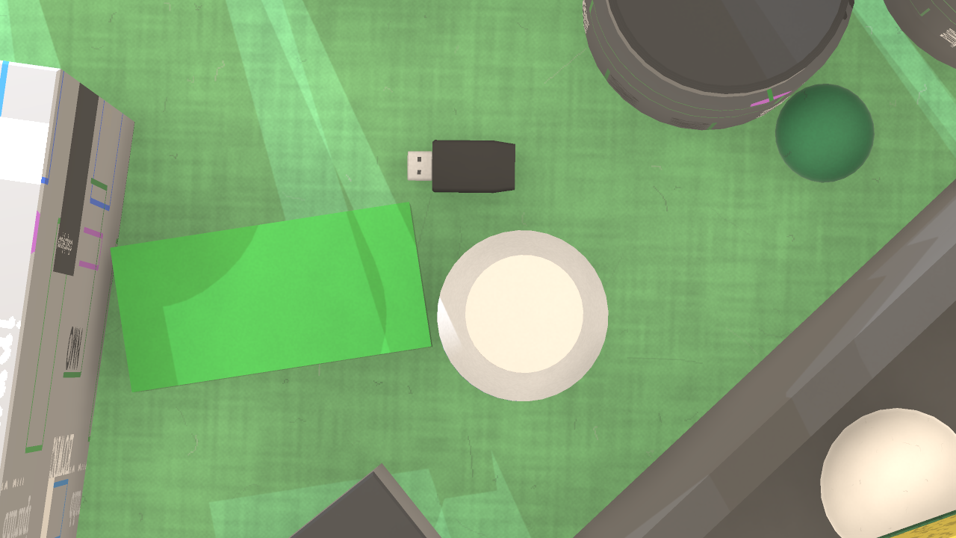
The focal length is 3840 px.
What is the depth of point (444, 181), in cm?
108.2
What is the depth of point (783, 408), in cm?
86.8
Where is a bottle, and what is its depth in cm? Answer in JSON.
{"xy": [522, 315], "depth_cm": 97.7}
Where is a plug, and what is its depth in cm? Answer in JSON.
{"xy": [465, 166], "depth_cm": 108.2}
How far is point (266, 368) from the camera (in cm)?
105.9
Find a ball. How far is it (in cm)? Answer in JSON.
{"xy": [824, 133], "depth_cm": 106.2}
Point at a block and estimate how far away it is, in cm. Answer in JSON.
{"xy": [271, 297], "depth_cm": 106.0}
